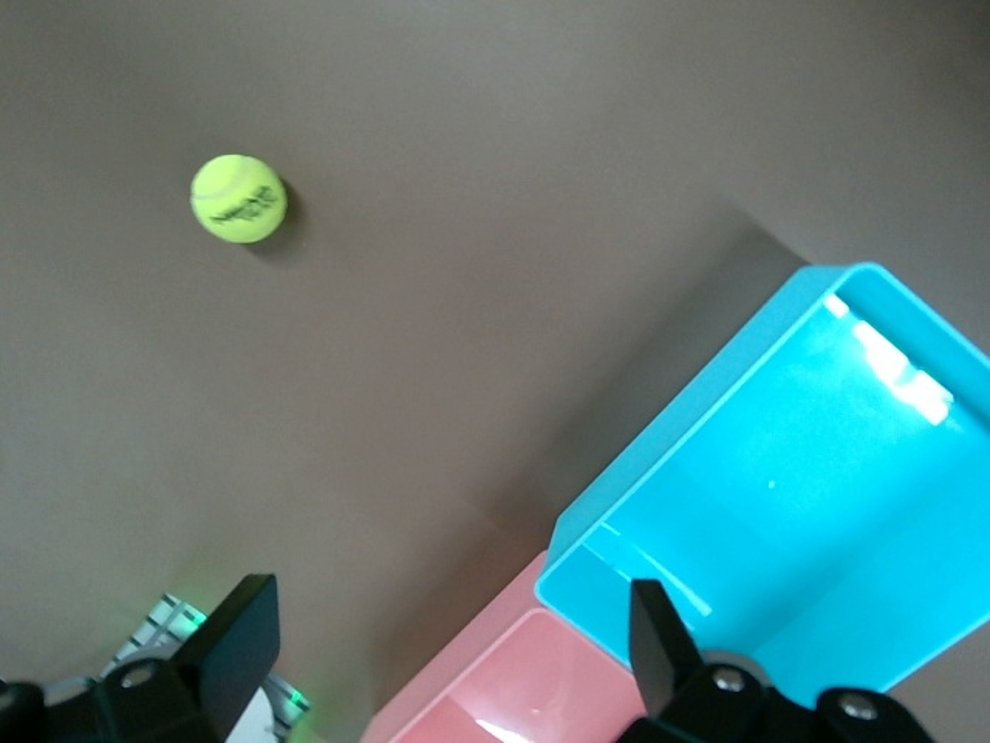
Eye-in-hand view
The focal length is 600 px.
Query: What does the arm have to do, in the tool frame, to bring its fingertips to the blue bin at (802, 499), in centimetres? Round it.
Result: 27 centimetres right, then 8 centimetres down, then 33 centimetres forward.
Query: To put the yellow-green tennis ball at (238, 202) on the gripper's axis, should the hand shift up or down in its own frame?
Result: Up.
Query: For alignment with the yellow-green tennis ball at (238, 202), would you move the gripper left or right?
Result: Left.
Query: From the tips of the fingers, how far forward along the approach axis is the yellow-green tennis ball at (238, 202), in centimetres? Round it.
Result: 29 centimetres.
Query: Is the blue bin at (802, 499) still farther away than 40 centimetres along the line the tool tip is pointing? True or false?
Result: False.
